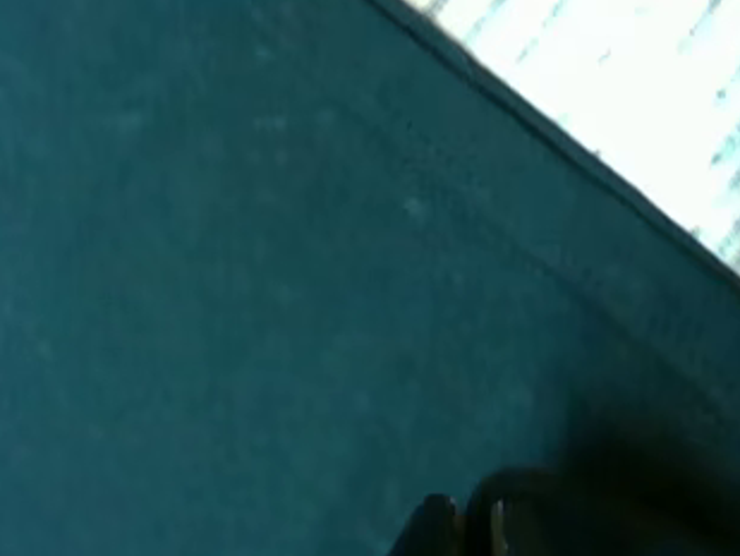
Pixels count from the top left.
Say the depth of the spot at pixel (379, 358). Report lengths in cm. A rough figure will do. Answer: 15 centimeters.
If I'm looking through this camera, how far away is the spot at pixel (528, 20) in cm? A rough figure will do. Answer: 13 centimeters.
Can you measure the spot at pixel (233, 300) to the spot at pixel (15, 456) in cm? A rough figure will do. Answer: 8 centimeters.
What's the depth of the spot at pixel (15, 456) in this frame in cm? A rough figure will do. Answer: 20 centimeters.
By how much does the camera's distance to the spot at pixel (233, 300) exceed its distance to the spot at pixel (726, 106) in cm? A rough figure will do. Answer: 5 centimeters.
distance from camera to the spot at pixel (173, 518) in cm? A rough figure will do. Answer: 18 centimeters.
How far off is the spot at pixel (120, 257) from whoever took this picture in cm? A rough figure will do. Answer: 18 centimeters.
I'm wondering how far the spot at pixel (726, 106) is from the spot at pixel (528, 20). Report lengths in cm. A rough figure will do. Answer: 4 centimeters.
